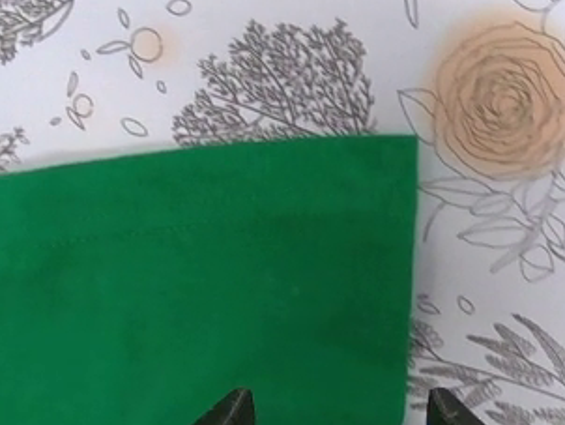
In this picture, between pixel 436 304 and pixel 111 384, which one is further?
pixel 111 384

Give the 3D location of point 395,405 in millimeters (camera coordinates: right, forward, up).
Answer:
(32, 202, -55)

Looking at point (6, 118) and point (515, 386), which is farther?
point (6, 118)

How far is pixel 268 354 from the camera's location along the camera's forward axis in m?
0.210

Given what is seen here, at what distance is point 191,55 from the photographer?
8.27 inches

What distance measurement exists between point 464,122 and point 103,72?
0.332 ft

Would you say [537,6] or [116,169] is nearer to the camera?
[537,6]

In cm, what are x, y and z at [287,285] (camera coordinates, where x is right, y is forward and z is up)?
(0.1, 20.8, -2.1)

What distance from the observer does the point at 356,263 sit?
0.665 feet

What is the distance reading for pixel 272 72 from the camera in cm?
20.5

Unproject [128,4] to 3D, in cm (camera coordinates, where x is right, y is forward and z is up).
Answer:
(-4.2, 21.3, 5.6)

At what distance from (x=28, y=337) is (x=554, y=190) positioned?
159 millimetres

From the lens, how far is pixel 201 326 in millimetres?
214

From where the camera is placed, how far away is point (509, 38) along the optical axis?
0.189 metres

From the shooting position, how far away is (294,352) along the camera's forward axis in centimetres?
20.8

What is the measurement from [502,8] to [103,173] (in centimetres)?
11.8

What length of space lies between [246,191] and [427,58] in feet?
0.198

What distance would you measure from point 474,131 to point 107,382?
5.08 inches

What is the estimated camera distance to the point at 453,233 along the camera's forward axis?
0.196 meters

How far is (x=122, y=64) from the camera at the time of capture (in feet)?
0.707

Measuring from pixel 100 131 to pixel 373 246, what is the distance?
0.278 ft
